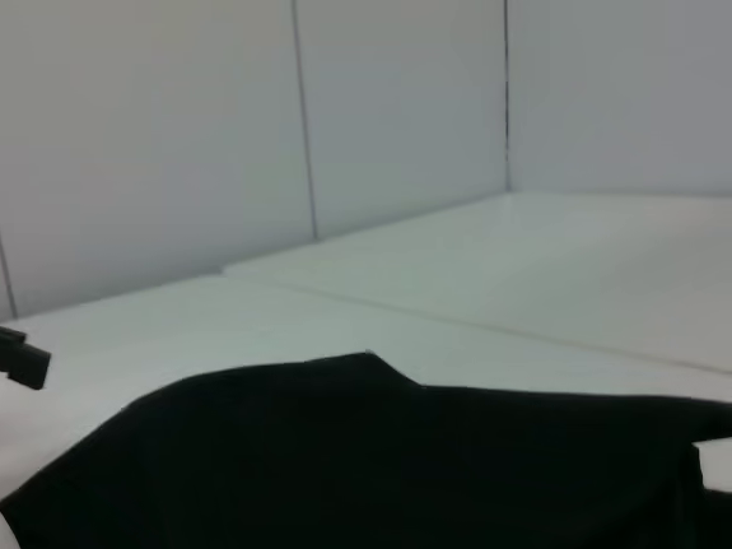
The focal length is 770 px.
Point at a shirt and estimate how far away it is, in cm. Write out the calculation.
Position in the image: (376, 484)
Opposite edges: (27, 482), (702, 482)
Size in pixels = 702 - 27 = 675 px
True size ≈ 32.2 cm
Depth = focal length · true size / size in pixels = 770 · 32.2 / 675 = 36.7 cm
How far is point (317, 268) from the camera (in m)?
0.881
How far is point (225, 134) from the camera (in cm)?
93.3
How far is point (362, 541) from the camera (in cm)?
32.5
